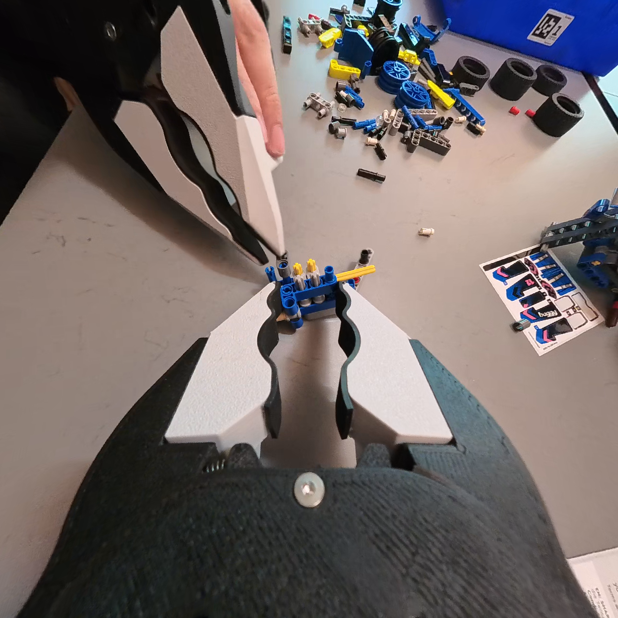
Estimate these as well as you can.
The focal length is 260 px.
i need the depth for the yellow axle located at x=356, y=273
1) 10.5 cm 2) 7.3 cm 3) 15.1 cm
3)
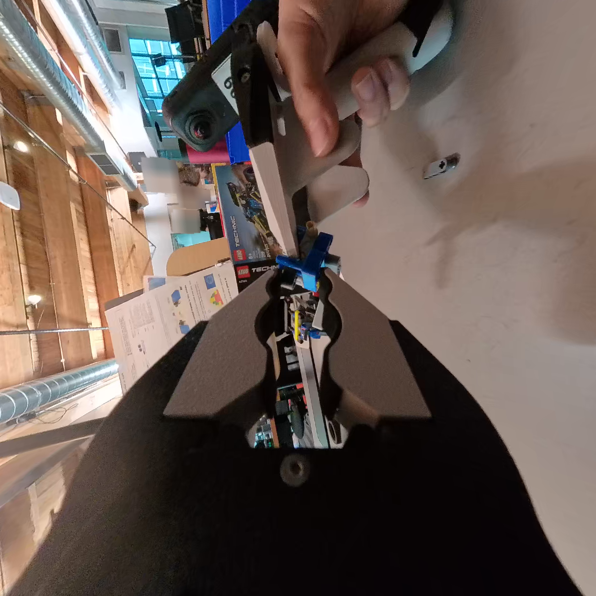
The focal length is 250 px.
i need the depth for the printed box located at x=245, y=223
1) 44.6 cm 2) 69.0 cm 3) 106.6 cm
1)
